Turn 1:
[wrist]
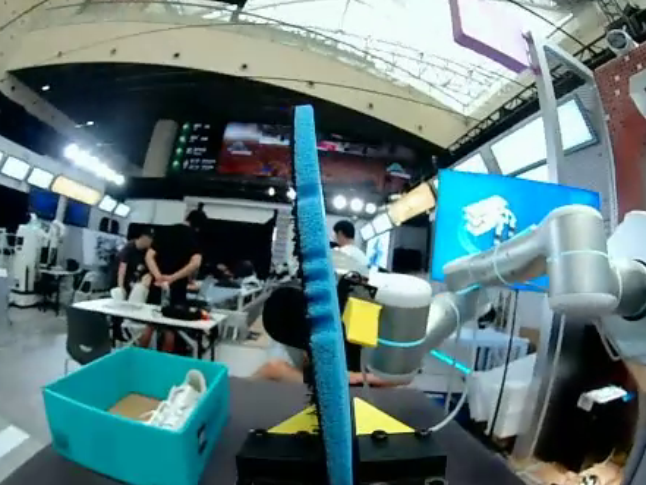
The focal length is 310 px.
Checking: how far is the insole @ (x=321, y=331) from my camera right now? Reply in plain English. Its depth is about 0.068 metres.
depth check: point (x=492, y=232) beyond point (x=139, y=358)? yep
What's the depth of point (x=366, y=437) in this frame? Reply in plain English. I'd say 0.075 metres.
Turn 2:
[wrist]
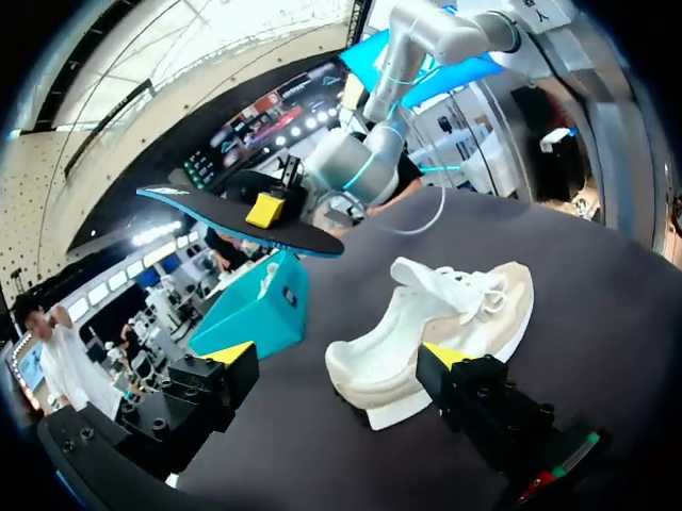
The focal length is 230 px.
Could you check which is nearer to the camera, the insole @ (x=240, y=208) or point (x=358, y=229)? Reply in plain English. That's the insole @ (x=240, y=208).
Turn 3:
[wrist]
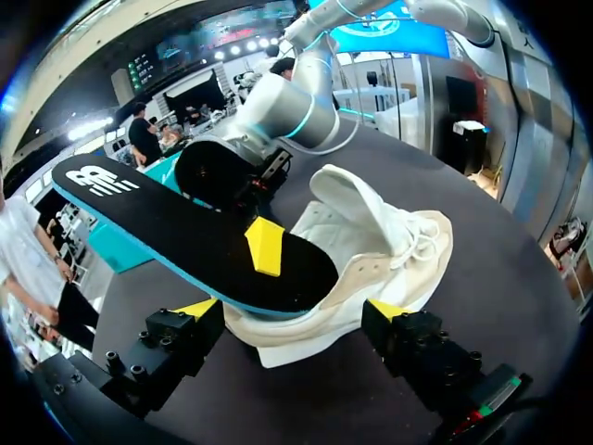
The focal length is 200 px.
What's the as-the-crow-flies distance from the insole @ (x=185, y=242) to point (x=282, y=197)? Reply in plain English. roughly 0.331 metres
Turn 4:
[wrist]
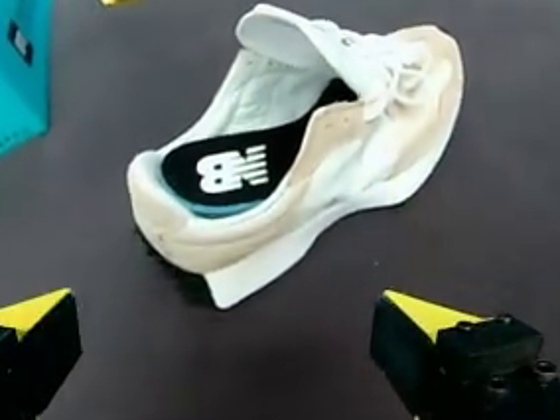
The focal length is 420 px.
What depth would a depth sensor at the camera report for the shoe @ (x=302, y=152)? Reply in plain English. The depth is 0.222 metres.
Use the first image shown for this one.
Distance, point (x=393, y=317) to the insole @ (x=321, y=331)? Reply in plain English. 0.417 metres or so.
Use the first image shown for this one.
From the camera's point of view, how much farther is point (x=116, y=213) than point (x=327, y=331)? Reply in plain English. Something like 5.933 metres.
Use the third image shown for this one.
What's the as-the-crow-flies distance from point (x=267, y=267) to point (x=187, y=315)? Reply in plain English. Looks like 0.070 metres.
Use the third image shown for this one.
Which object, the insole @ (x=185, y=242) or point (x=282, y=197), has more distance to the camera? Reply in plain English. It would be point (x=282, y=197).
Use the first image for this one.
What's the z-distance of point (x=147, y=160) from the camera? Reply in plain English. About 5.876 metres.
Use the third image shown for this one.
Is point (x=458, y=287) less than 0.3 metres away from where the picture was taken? yep
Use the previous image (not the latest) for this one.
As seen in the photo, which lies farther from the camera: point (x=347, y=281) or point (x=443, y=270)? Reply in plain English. Point (x=443, y=270) is deeper.
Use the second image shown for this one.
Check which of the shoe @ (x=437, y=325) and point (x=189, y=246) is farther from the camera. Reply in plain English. Point (x=189, y=246) is further.
